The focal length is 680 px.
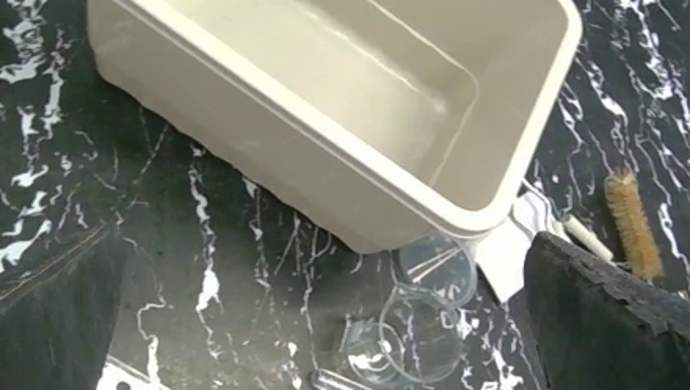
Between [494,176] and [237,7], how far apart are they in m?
0.260

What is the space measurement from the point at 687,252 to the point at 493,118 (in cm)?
28.3

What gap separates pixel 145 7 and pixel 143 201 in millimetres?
154

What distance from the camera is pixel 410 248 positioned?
0.512m

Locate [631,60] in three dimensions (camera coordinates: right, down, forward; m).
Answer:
(0.296, -0.140, 0.699)

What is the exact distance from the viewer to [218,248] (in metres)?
0.462

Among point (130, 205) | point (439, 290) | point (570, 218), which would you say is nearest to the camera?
point (130, 205)

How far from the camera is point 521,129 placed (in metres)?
0.411

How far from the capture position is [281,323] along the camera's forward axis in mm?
460

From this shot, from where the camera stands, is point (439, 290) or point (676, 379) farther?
point (439, 290)

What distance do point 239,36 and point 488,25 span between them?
0.191 meters

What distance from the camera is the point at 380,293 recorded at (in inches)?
19.51

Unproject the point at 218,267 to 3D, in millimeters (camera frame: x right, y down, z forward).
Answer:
(-85, 48, 457)

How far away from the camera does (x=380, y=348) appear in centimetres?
48.1

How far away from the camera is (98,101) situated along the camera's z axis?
1.528 ft

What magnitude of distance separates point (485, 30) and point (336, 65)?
0.399 ft

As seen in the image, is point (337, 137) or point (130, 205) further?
point (130, 205)

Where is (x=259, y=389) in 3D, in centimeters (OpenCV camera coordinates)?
(-5.5, 12.4, 43.9)

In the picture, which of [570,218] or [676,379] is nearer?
[676,379]

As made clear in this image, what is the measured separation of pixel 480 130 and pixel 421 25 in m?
0.108

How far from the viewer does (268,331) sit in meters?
0.455

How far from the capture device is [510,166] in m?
0.393

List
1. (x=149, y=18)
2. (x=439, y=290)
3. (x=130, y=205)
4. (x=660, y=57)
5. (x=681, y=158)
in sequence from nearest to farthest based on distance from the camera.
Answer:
1. (x=149, y=18)
2. (x=130, y=205)
3. (x=439, y=290)
4. (x=681, y=158)
5. (x=660, y=57)
